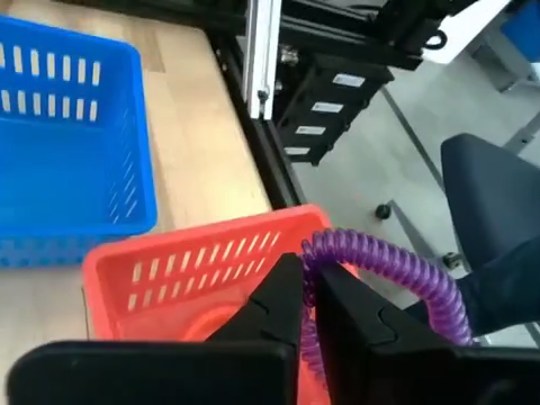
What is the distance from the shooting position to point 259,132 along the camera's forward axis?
280 mm

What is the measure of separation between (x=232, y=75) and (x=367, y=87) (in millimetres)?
210

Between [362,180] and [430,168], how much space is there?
55.1 centimetres

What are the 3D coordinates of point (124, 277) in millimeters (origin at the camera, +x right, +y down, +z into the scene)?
(-57, 29, 142)

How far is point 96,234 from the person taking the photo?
0.435ft

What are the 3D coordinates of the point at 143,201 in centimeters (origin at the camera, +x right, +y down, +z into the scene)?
(-5.2, 0.0, 14.9)

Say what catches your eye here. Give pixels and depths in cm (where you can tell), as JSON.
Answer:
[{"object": "purple coil ring", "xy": [392, 263]}, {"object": "red basket", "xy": [200, 266], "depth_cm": 16.8}]

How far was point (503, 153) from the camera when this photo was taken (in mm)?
1108

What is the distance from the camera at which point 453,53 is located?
9.241 ft

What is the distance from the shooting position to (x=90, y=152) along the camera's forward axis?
20.9 cm

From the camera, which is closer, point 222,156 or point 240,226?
point 240,226

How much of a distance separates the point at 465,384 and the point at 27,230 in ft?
0.445

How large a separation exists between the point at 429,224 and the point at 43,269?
173.0cm

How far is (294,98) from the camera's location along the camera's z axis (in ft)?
1.398

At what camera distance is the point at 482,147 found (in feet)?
3.484

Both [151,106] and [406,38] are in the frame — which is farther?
[406,38]

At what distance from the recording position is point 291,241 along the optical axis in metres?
0.193

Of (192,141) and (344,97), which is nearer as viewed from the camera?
(192,141)
